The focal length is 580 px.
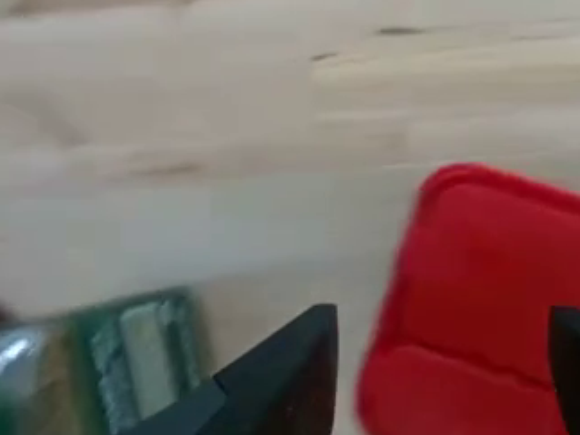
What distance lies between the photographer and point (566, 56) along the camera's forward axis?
12.45 inches

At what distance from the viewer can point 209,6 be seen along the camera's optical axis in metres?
0.386

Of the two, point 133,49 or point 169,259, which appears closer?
point 169,259

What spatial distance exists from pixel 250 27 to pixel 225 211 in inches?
5.49

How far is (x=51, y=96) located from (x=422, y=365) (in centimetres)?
37.0

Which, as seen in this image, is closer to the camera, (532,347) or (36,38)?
(532,347)

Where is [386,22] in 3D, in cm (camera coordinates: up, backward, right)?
(11.8, -35.0, 5.9)

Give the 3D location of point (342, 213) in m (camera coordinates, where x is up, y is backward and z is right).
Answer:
(0.002, -0.278, 0.026)

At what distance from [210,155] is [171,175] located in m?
0.030

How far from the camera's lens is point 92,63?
41.2cm

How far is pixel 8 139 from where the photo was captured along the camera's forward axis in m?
0.433

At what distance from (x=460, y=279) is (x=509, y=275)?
0.010 meters

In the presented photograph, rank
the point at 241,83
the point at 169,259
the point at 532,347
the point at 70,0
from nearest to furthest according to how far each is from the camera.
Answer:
the point at 532,347, the point at 169,259, the point at 241,83, the point at 70,0

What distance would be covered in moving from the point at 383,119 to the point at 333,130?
3.2cm

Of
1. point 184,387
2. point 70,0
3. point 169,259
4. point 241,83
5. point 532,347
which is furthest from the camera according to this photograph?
point 70,0

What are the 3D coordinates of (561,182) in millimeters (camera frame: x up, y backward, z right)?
(12, -186, 92)

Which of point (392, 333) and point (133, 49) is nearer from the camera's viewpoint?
point (392, 333)

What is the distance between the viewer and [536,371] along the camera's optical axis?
114mm

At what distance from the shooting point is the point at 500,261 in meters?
0.116

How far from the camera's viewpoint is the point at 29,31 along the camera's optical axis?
427 mm

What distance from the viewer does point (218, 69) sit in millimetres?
385

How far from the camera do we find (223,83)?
1.258 feet

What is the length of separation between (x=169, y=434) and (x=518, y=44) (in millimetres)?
324
